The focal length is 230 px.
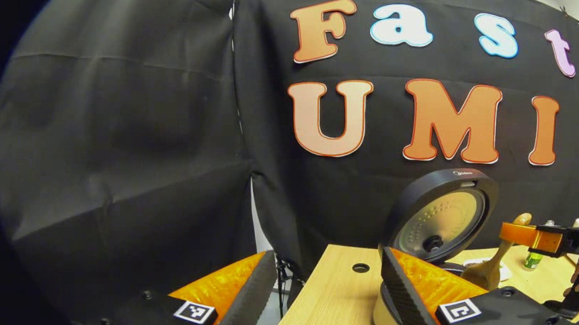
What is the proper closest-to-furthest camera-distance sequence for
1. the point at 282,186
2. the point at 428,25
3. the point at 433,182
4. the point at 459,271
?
the point at 433,182 → the point at 459,271 → the point at 428,25 → the point at 282,186

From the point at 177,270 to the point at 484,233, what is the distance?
1117 mm

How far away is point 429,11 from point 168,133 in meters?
1.031

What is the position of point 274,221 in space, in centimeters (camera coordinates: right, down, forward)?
(-7.7, 31.7, 105.2)

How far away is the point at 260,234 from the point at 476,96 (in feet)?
3.758

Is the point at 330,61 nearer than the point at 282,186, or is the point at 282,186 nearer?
the point at 330,61

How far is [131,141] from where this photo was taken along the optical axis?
0.495 meters

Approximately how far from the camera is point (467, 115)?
572mm

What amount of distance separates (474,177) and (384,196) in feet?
1.721

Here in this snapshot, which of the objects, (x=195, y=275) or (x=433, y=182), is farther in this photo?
(x=195, y=275)

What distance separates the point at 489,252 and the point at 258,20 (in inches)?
58.28

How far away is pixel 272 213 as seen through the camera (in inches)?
41.09

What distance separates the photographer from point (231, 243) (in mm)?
875

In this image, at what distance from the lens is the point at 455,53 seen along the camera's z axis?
1.791ft

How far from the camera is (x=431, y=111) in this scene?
0.627m

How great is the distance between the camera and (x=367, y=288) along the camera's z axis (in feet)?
1.762

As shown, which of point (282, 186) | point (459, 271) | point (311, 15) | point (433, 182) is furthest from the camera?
point (282, 186)

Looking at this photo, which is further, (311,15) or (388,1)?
(311,15)

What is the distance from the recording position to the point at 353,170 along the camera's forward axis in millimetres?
816

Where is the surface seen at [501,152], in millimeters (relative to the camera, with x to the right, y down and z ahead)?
(730, -35, 534)

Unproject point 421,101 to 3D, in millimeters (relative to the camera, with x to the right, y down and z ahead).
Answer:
(433, -234, 635)

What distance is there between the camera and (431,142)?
0.650 meters

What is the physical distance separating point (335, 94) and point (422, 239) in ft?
2.038
